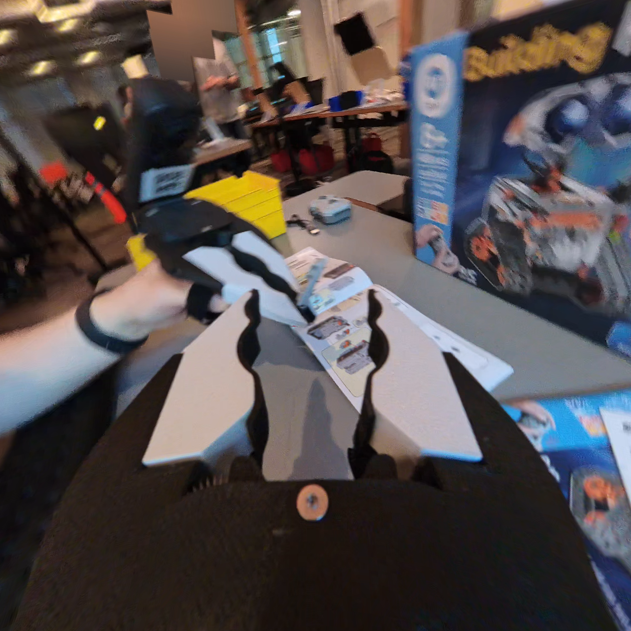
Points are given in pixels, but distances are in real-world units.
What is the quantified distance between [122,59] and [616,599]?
753.9cm

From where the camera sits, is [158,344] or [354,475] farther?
[158,344]

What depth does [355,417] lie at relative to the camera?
227mm

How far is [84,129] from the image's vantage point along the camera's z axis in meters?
2.37

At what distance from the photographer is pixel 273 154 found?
4.30 meters

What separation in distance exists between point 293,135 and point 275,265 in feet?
13.38

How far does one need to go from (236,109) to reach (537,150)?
359.5 cm

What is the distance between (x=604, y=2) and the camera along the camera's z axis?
5.41 inches

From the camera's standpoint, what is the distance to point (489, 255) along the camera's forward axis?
27.2 cm

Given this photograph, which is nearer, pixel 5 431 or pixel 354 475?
pixel 354 475

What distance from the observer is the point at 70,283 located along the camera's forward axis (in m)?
2.74

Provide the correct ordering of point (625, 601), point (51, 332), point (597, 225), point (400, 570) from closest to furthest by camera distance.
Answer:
point (400, 570), point (625, 601), point (597, 225), point (51, 332)

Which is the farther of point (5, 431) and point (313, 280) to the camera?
point (5, 431)

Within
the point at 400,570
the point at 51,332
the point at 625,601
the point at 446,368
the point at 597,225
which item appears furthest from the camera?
the point at 51,332

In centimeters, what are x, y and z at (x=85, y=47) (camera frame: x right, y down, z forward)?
(-391.7, -457.2, 463.4)

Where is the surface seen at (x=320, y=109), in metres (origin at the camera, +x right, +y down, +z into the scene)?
(0.064, -2.288, 2.985)

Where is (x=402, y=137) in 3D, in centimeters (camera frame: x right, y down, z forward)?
(105.5, -213.4, 321.4)

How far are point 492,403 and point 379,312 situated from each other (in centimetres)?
5.3

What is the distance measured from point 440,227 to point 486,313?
0.363 feet

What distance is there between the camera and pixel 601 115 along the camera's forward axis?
0.16 m

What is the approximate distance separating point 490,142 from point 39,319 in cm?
318.2

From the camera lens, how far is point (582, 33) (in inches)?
5.87

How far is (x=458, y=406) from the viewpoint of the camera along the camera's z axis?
0.238 ft
